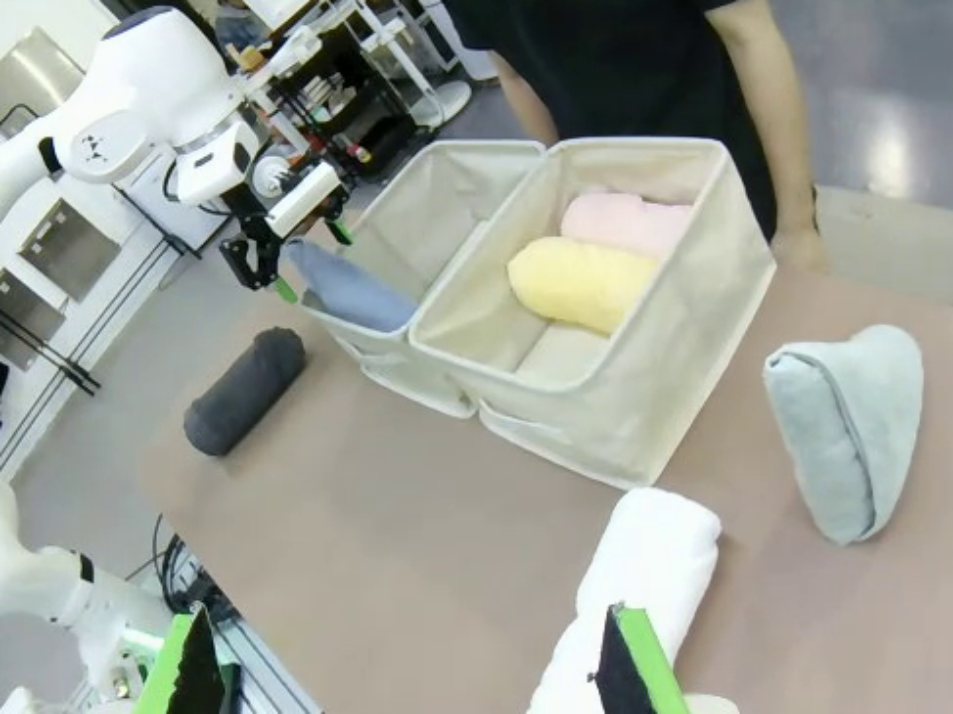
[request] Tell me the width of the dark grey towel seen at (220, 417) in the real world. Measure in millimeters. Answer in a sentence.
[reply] In reality, the dark grey towel seen at (220, 417) is 79 mm wide.
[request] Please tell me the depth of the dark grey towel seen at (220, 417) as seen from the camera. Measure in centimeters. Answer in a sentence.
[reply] Relative to the camera, the dark grey towel seen at (220, 417) sits at a depth of 96.3 cm.
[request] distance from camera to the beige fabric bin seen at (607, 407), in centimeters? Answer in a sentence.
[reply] Measured from the camera, the beige fabric bin seen at (607, 407) is 51.0 cm away.
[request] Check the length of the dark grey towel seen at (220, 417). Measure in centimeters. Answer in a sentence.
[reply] The actual length of the dark grey towel seen at (220, 417) is close to 20.8 cm.
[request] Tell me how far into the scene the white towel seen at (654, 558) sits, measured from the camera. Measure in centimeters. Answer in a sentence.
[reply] Measured from the camera, the white towel seen at (654, 558) is 46.4 cm away.
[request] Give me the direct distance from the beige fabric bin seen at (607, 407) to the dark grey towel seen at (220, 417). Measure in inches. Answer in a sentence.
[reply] Measured point to point, the beige fabric bin seen at (607, 407) and the dark grey towel seen at (220, 417) are 23.7 in apart.
